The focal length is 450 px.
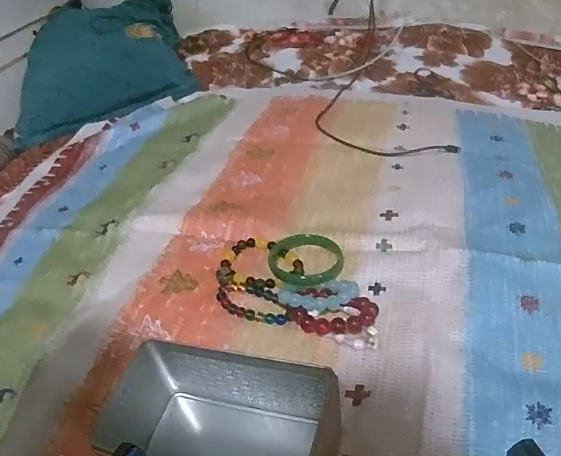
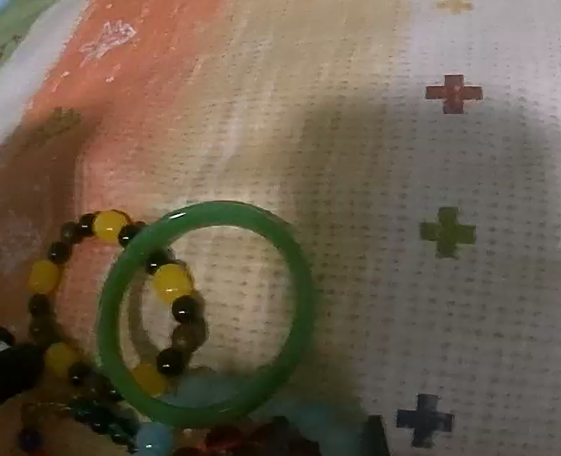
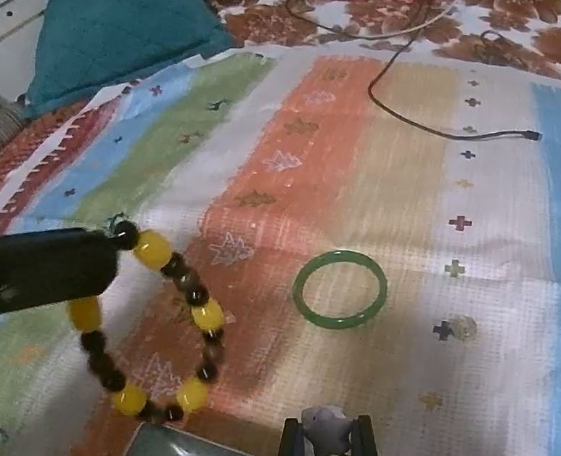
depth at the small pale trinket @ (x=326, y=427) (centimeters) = 11
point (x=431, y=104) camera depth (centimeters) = 52
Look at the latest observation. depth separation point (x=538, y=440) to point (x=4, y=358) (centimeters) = 13
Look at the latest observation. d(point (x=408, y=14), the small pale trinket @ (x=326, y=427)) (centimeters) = 81
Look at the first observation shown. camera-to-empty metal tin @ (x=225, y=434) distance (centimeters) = 29
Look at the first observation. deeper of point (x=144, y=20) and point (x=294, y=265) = point (x=144, y=20)
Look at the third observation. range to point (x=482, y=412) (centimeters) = 24
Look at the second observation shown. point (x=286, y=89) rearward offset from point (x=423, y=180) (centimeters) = 4
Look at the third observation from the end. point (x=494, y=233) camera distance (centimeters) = 44
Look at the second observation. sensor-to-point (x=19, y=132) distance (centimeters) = 22
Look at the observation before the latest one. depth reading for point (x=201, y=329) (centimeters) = 14
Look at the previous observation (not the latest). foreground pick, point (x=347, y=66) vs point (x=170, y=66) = point (x=347, y=66)
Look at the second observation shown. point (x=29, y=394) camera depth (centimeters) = 15
